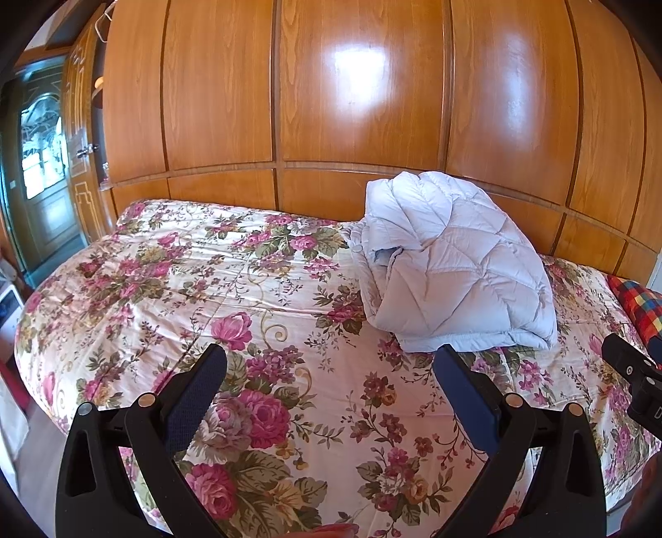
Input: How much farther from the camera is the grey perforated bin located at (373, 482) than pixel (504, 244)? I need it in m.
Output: Not in this picture.
